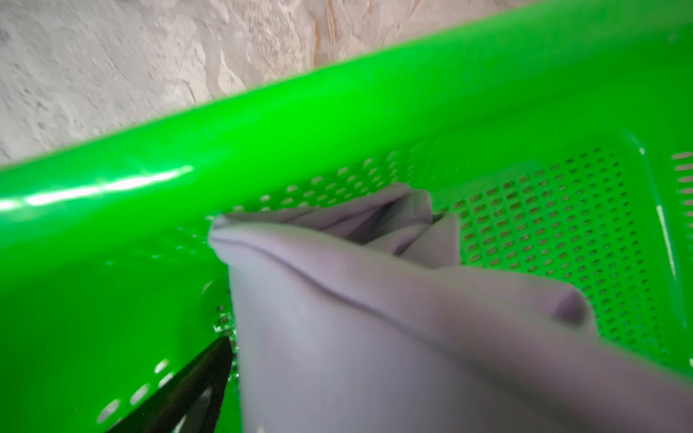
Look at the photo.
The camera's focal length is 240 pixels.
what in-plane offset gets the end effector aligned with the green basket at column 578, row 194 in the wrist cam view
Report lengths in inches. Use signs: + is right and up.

[6.2, 1.0]

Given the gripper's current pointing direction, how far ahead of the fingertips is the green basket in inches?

3.6

